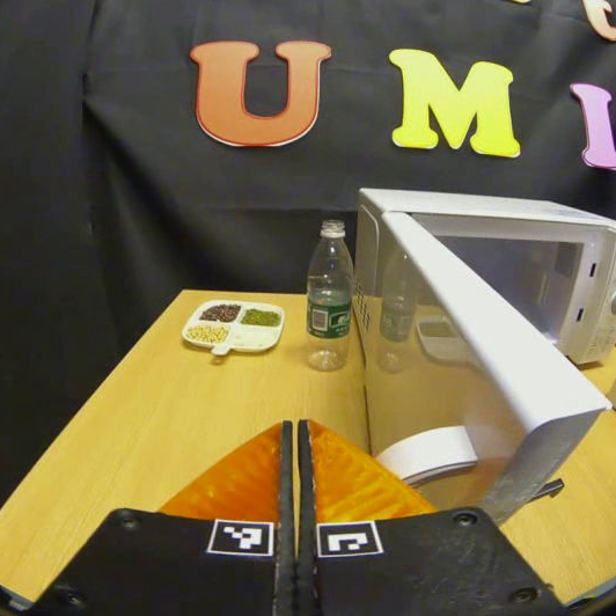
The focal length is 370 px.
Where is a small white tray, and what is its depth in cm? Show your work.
Position in the image: (249, 338)
Opposite edges: (183, 327), (283, 327)
Span in the image = 283 − 183 = 100 px
Actual span ≈ 15.2 cm
Depth = focal length × actual span / span in the image = 370 × 15.2 / 100 = 56.2 cm
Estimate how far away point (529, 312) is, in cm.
51.1
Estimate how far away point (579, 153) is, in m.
0.747
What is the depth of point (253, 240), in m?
0.760
